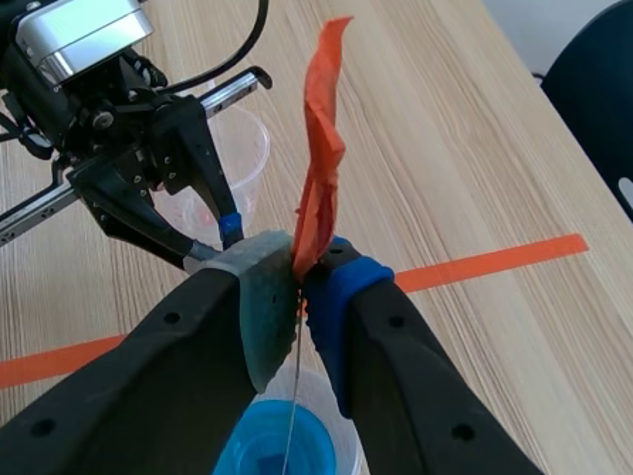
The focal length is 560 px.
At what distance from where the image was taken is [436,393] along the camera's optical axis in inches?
2.80

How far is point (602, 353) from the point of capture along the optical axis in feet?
1.454

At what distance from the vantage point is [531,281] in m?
0.475

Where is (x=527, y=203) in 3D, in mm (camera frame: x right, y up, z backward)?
(203, 33, -522)

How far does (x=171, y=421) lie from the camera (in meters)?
0.083

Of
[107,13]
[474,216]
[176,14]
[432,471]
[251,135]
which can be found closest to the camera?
[432,471]

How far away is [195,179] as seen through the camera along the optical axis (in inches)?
11.24

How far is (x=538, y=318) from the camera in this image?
45.6cm

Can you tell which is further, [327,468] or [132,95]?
[327,468]

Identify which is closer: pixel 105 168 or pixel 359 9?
pixel 105 168

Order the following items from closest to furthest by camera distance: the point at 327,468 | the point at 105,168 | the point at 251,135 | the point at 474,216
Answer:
the point at 105,168, the point at 327,468, the point at 251,135, the point at 474,216

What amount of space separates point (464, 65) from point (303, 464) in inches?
18.36

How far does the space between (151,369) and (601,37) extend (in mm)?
748

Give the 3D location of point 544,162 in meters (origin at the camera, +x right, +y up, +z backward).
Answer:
(0.233, 0.077, -0.553)

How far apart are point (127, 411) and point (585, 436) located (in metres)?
0.424

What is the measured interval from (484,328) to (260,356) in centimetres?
37.0

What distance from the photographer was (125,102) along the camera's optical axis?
267 mm

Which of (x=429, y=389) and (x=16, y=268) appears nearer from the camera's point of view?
(x=429, y=389)

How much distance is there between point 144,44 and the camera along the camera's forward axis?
1.925 feet

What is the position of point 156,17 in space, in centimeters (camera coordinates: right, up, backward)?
(-17.2, 23.8, -61.2)

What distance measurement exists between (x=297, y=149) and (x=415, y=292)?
0.179m

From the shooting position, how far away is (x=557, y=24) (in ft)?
3.365

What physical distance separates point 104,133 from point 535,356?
35.6 cm
